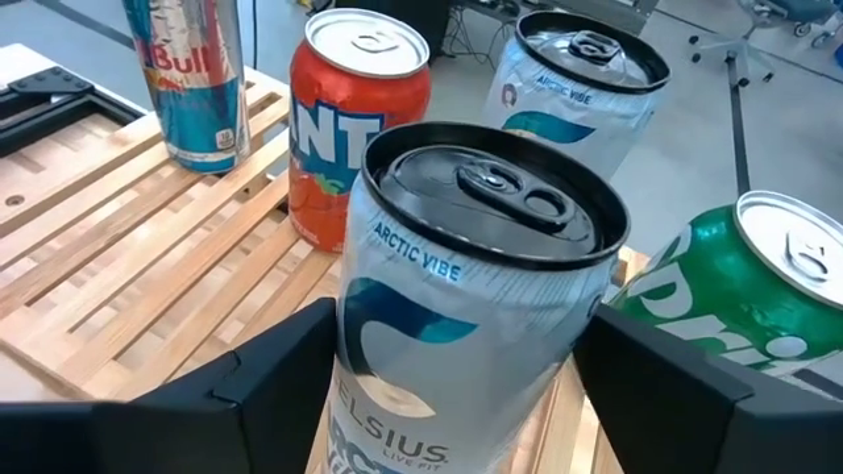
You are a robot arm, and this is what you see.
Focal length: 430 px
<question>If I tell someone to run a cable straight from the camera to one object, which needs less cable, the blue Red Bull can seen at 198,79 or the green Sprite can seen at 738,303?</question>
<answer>the green Sprite can</answer>
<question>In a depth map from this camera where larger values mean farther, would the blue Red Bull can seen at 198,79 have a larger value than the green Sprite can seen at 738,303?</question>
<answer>yes</answer>
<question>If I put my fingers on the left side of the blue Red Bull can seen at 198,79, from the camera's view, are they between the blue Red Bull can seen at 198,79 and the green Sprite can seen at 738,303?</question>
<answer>no</answer>
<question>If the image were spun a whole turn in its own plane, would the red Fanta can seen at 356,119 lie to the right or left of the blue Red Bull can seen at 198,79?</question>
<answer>right</answer>
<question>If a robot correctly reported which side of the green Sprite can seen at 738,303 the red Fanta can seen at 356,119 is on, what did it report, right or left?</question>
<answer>left</answer>
